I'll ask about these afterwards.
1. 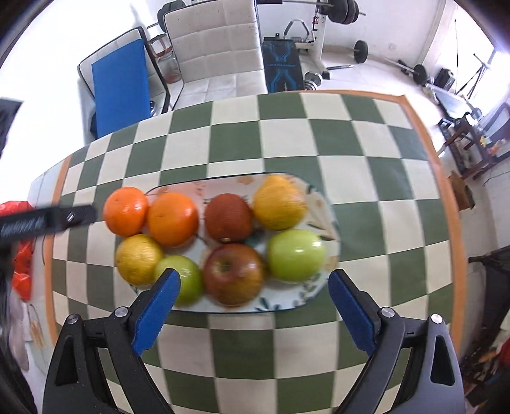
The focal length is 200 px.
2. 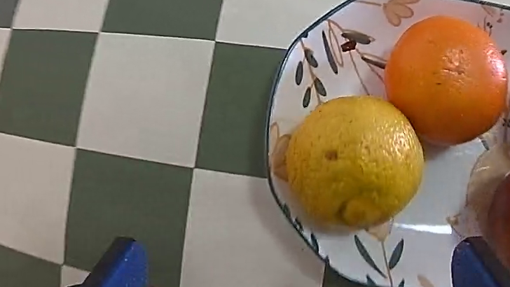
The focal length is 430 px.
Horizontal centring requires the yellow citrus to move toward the left.
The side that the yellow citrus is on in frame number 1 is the left.
